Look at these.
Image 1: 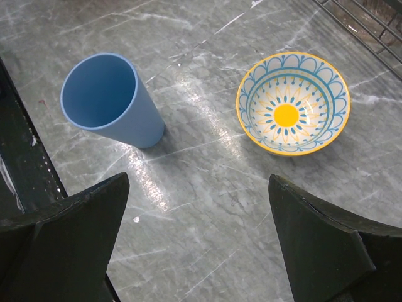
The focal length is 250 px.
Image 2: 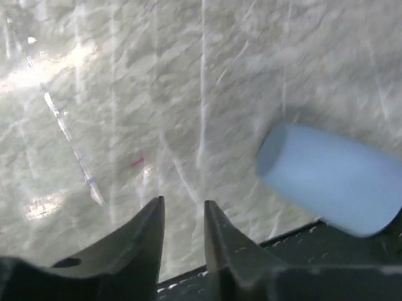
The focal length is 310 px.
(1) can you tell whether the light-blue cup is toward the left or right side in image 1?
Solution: left
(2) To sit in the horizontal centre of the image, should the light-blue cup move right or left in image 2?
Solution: left
